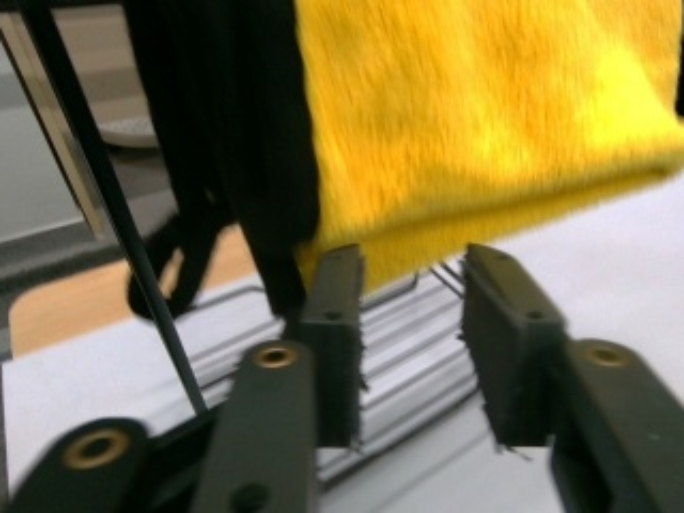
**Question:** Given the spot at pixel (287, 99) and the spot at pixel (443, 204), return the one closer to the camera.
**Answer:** spot at pixel (287, 99)

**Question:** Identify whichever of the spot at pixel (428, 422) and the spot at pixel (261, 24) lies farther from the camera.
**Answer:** spot at pixel (428, 422)

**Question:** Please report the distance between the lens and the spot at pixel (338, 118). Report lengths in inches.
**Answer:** 5.2

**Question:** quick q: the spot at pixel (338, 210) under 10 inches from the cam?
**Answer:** Yes

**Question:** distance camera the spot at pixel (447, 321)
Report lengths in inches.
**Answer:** 14.6

